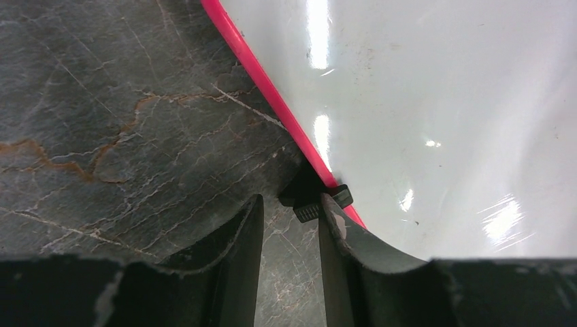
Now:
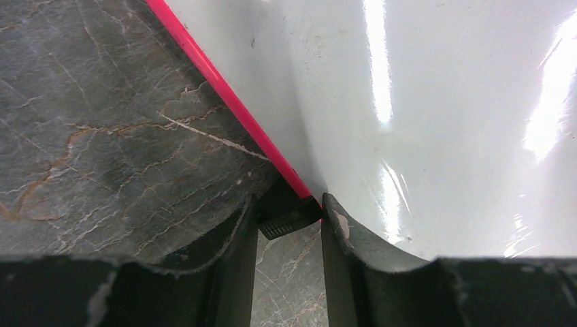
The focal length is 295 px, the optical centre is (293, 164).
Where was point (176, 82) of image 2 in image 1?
[228, 55]
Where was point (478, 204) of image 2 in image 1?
[468, 185]
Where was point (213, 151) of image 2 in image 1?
[256, 125]
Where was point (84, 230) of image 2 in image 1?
[146, 194]
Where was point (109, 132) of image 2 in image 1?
[170, 100]
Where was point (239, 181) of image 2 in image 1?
[274, 154]
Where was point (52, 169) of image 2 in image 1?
[121, 134]
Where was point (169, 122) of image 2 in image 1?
[221, 95]
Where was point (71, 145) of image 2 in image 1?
[137, 111]
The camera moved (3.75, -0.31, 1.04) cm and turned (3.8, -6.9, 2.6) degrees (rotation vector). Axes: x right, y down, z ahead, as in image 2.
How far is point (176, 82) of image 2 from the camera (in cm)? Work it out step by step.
Same point in image 1: (228, 55)
Lens distortion: small
Corrected for the turn = (228, 55) rotated by (-3.8, 6.9, -2.6) degrees = (261, 81)
Parallax in x = 261 − 176 = 85 px
Pixels from centre = 261 − 293 = -32 px
Depth = (focal length × move right − pixels from centre × move ahead) ÷ parallax = (295 × 3.75 − (-32) × 1.04) ÷ 85 = (1106.25 − (-33.28)) ÷ 85 = 1139.53 ÷ 85 = 13.4 cm
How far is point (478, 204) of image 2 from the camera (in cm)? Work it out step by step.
Same point in image 1: (468, 185)
Lens distortion: small
Corrected for the turn = (468, 185) rotated by (-3.8, 6.9, -2.6) degrees = (523, 198)
Parallax in x = 523 − 478 = 45 px
Pixels from centre = 523 − 293 = 230 px
Depth = (focal length × move right − pixels from centre × move ahead) ÷ parallax = (295 × 3.75 − 230 × 1.04) ÷ 45 = (1106.25 − 239.2) ÷ 45 = 867.05 ÷ 45 = 19.3 cm
